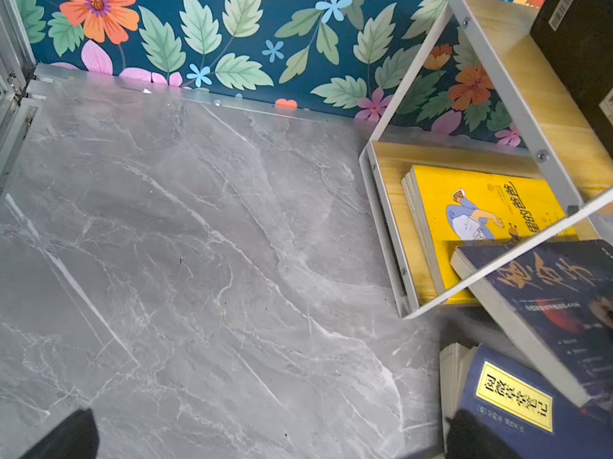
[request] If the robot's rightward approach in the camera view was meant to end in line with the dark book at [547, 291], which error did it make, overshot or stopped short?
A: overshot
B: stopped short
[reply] B
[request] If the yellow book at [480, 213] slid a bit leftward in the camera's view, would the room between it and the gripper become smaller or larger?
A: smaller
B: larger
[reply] A
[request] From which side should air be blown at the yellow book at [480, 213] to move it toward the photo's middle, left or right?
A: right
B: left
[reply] A
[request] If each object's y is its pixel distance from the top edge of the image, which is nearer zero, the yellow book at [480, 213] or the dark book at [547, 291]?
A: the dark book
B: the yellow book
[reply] B
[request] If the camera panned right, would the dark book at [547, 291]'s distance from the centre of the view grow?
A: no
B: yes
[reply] A
